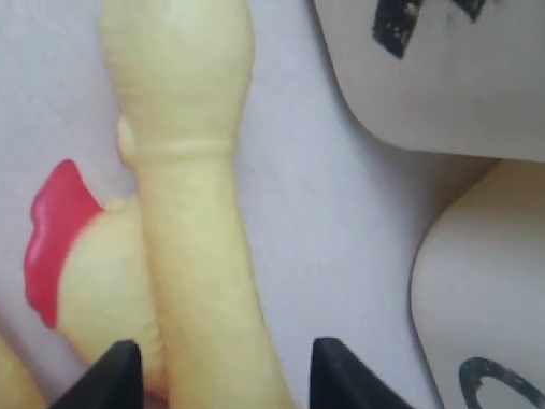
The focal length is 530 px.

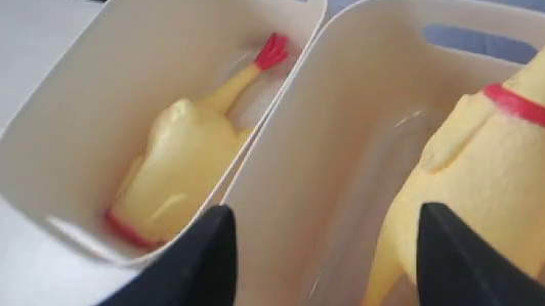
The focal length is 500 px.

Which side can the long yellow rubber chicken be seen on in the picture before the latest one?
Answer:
Left
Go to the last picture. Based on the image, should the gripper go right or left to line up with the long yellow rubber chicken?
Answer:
Right
